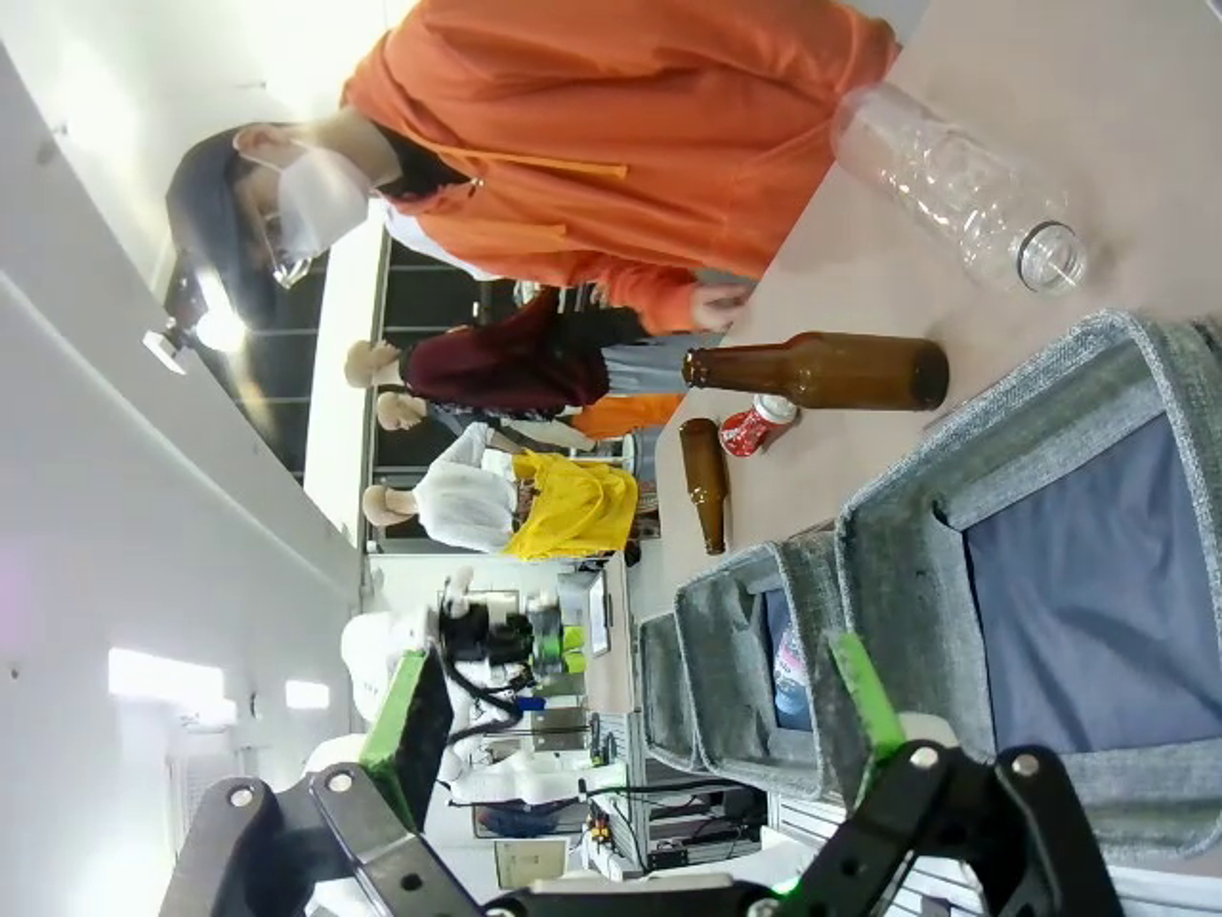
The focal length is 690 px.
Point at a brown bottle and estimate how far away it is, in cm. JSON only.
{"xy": [821, 371], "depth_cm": 44.2}
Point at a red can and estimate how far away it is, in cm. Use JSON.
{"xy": [745, 430], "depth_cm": 76.7}
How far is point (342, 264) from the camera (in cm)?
554.4
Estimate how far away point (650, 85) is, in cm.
60.1
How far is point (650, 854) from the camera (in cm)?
209.8
